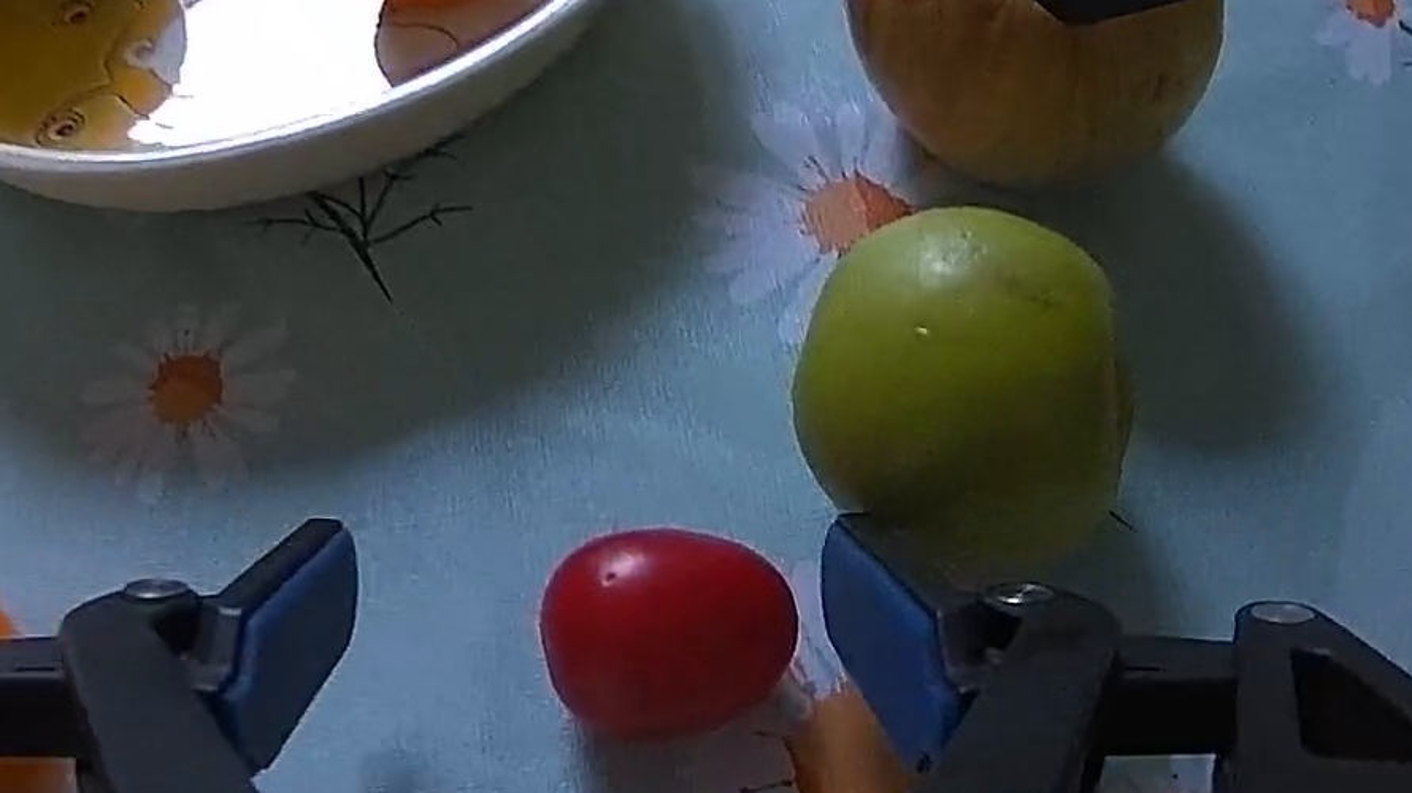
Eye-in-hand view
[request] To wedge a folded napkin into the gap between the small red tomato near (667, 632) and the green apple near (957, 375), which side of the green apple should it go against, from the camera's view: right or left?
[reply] Left.
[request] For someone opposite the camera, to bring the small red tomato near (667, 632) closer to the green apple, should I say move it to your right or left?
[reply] Left.
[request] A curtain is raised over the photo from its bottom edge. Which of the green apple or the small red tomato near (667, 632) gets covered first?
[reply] The small red tomato.
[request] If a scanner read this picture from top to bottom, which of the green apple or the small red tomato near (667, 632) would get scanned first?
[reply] The green apple.
